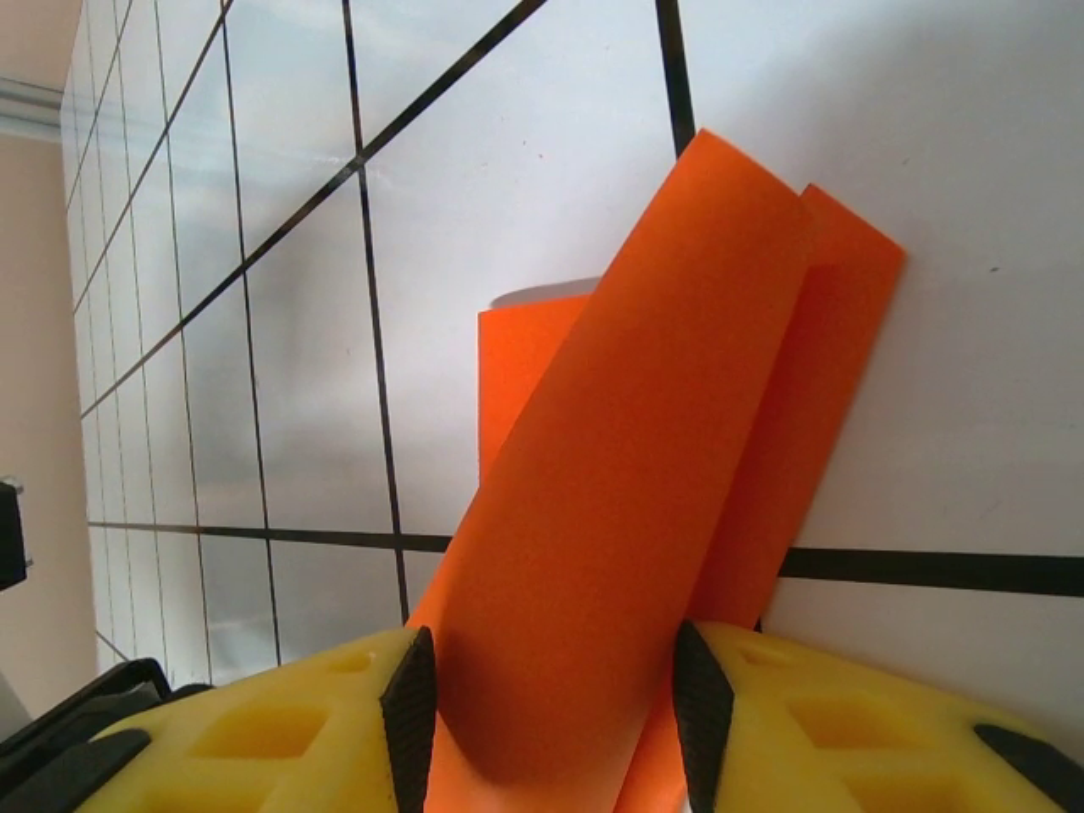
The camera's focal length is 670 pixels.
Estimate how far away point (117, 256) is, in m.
0.45
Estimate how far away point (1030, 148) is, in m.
0.07
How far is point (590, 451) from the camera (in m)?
0.09
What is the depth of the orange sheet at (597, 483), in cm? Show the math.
True span ≈ 3.0 cm
Edges: (503, 448), (714, 527)
Span in pixels = √((714 - 503)² + (527 - 448)²) = 225 px
Distance = focal length · true span / span in pixels = 670 · 3.0 / 225 = 8.9 cm
